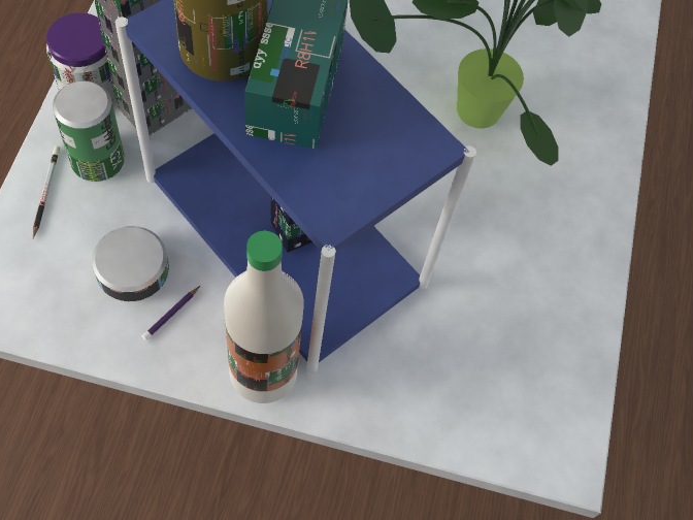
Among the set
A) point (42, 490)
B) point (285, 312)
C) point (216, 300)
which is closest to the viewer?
point (285, 312)

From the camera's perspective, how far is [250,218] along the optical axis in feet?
3.703

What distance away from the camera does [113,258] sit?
106.7cm

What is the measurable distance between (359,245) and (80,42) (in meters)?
0.410

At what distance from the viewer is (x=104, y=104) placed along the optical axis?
3.469 ft

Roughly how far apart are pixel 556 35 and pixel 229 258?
0.574m

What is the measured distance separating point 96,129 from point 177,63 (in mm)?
212

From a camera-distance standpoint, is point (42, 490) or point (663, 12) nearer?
point (42, 490)

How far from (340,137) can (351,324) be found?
28.2cm

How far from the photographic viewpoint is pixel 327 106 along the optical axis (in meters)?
0.880

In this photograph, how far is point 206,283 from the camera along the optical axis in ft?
3.612

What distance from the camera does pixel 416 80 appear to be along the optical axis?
1262mm

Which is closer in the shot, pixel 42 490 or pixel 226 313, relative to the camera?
pixel 226 313

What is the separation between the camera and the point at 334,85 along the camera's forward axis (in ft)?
2.927

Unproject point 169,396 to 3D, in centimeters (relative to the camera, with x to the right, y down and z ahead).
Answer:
(-19.6, 15.1, 103.7)

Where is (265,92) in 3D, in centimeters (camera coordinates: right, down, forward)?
(-6.9, -14.3, 80.0)

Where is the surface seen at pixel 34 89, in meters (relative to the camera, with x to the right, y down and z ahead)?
(-0.689, -0.377, 2.062)

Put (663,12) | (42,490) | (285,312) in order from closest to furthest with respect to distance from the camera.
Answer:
(285,312)
(42,490)
(663,12)

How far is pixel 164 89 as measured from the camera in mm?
1136

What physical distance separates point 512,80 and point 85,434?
3.390 ft

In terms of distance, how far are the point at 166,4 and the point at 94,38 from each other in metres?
0.232

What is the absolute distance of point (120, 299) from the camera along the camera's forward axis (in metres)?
1.075
